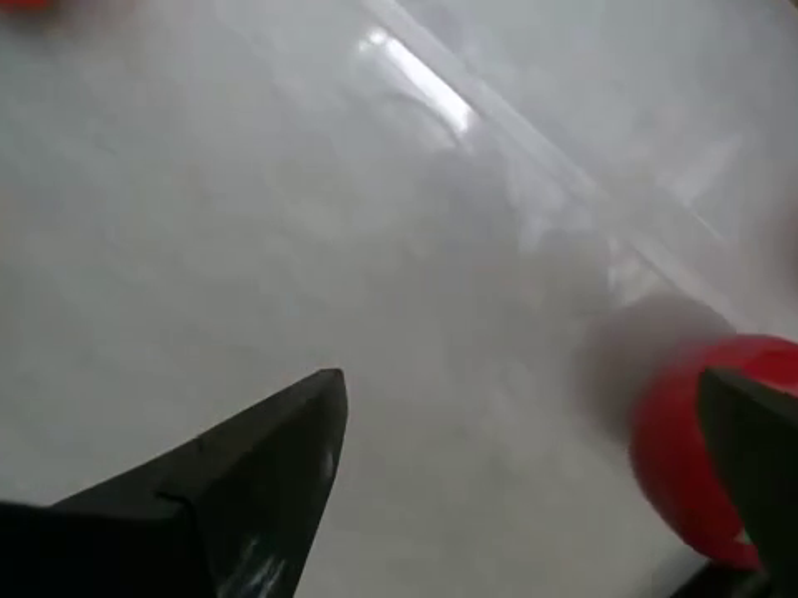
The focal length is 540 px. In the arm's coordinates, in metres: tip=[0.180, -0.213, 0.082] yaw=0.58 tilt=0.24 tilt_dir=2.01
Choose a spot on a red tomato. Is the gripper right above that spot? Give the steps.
Red tomato: pixel (770, 359)
Where the gripper would land: (493, 323)
Error right in the image ≈ 0.077 m
Error up in the image ≈ -0.004 m
Image right, in the arm's axes = (cos(yaw), sin(yaw)) = (cos(0.58), sin(0.58)) = (0.836, 0.548)
Image up, in the arm's axes = (-sin(yaw), cos(yaw)) = (-0.548, 0.836)
Move = error right · image right + error up · image up = 0.077 · (0.836, 0.548) + (-0.004) · (-0.548, 0.836) = (0.067, 0.039) m
Target = tip + move = (0.180, -0.213) + (0.067, 0.039) = (0.247, -0.174) m
Length of the move = √(0.067² + 0.039²) = 0.078 m
Lined up (within 0.02 m)? 0.078 ≥ 0.02, so no
